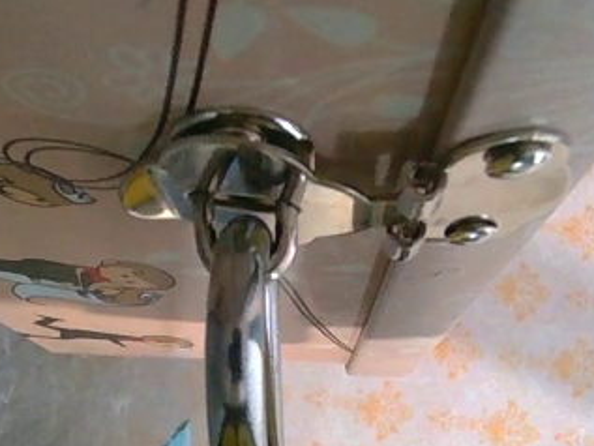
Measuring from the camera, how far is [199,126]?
6.4 cm

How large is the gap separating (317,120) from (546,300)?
74.5cm

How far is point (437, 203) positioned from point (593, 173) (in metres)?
0.790

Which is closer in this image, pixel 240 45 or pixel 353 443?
pixel 240 45

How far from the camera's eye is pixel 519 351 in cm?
74.4

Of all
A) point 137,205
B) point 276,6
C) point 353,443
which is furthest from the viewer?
point 353,443

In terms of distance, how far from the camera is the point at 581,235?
0.780m

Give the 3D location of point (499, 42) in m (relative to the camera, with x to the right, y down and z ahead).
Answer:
(0.014, -0.012, 0.053)

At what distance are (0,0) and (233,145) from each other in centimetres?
2.1

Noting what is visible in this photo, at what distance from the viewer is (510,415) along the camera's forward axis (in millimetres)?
725

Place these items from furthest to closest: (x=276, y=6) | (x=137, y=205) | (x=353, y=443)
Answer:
1. (x=353, y=443)
2. (x=137, y=205)
3. (x=276, y=6)

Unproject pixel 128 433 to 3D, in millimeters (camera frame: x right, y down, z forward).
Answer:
(-80, 100, 339)

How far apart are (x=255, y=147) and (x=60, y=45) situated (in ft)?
0.057

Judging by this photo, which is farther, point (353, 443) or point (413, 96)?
point (353, 443)

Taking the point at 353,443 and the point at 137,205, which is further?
the point at 353,443

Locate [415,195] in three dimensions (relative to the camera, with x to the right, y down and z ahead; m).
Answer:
(0.011, -0.002, 0.071)

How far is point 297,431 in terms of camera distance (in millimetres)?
720

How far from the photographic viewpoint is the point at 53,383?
0.233 metres

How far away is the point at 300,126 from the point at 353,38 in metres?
0.012

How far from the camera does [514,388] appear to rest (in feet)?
2.405

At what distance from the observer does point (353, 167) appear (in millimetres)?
71

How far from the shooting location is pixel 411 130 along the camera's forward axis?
0.065 m
